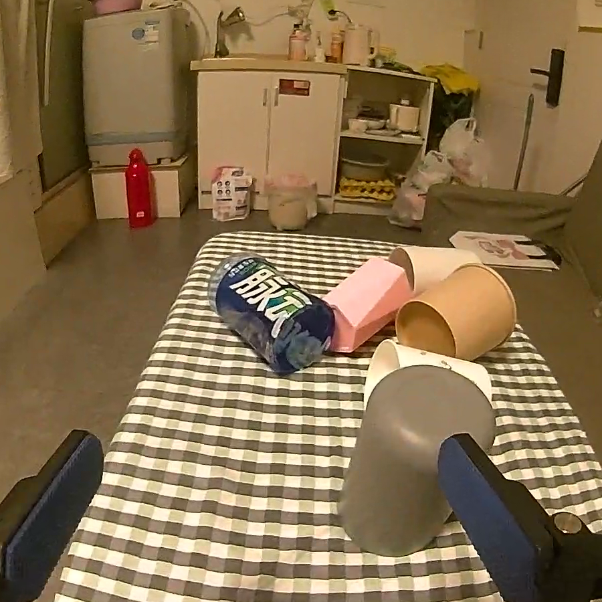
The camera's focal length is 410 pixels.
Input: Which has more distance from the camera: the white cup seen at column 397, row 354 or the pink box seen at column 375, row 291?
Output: The pink box
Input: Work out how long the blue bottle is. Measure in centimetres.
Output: 12.1 centimetres
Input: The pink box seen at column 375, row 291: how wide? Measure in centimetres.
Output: 5.6 centimetres
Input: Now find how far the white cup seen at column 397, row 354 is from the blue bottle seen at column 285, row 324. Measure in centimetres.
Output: 8.7 centimetres
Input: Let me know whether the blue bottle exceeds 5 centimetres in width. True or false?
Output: True
